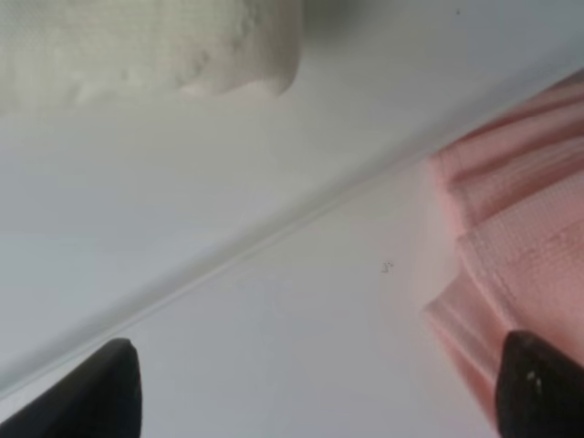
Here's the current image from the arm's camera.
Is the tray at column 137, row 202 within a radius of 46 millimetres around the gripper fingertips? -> No
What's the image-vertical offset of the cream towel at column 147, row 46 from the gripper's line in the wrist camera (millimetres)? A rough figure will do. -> The cream towel at column 147, row 46 is 65 millimetres up.
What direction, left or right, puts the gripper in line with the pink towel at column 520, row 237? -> My answer: right.
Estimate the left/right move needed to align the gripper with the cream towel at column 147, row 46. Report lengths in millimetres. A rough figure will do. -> From here, 33 millimetres left.
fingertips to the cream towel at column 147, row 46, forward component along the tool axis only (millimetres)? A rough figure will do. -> Still 14 millimetres.
